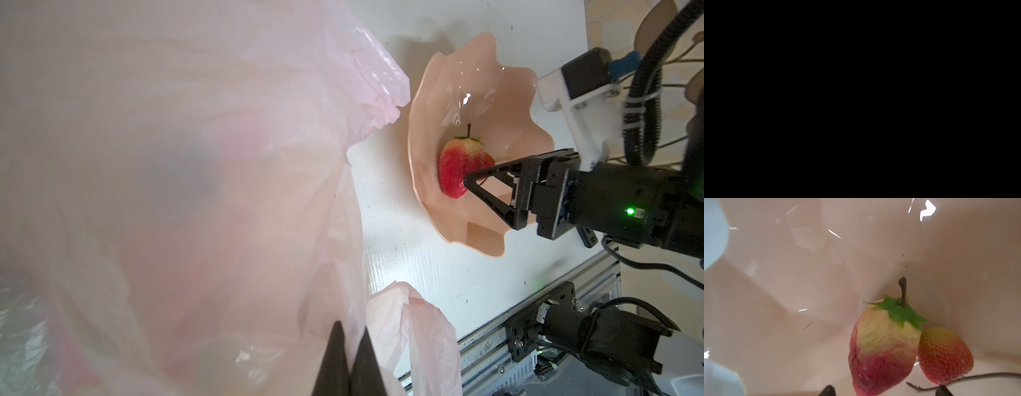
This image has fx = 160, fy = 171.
The depth at the plate seen at (777, 277) is 0.12m.
The straight-line distance between the larger strawberry seen at (881, 353) and the smaller strawberry seen at (945, 355) is 0.04m.
Measured from the camera, the smaller strawberry seen at (945, 355) is 0.10m away.
The larger strawberry seen at (881, 353) has a depth from the camera of 0.09m.
Along the camera's viewing axis, pixel (750, 379) is 0.12m out.
distance from pixel (750, 379) to the plate seen at (777, 277) is roughly 0.07m
The camera is separated from pixel (830, 289) by 0.13m.
